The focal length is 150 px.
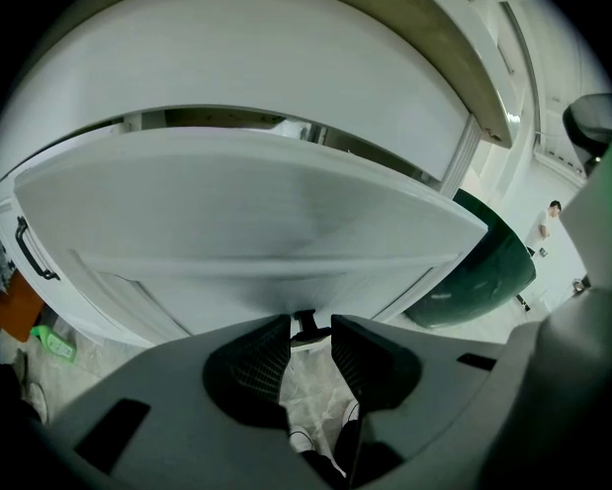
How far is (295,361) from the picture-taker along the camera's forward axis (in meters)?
0.390

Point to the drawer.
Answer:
(248, 220)

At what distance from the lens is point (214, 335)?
59 mm

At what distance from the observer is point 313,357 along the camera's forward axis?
0.411m

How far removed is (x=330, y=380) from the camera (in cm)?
36.7
